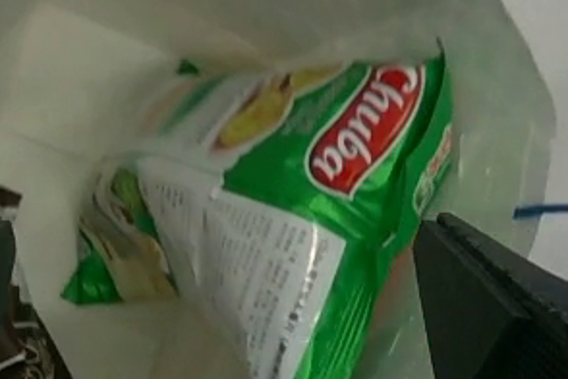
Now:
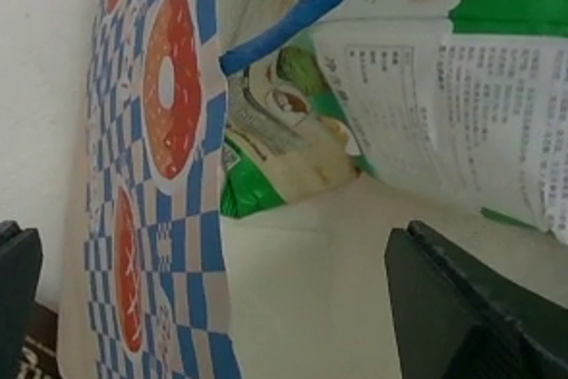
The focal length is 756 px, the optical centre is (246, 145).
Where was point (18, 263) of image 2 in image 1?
on the gripper
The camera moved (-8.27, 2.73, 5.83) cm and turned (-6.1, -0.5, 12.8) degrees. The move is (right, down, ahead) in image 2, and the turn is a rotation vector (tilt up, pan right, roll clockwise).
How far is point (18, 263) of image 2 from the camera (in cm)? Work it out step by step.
In image 1: it moves with the camera, so can't triangulate
Estimated depth ~ 14.1 cm
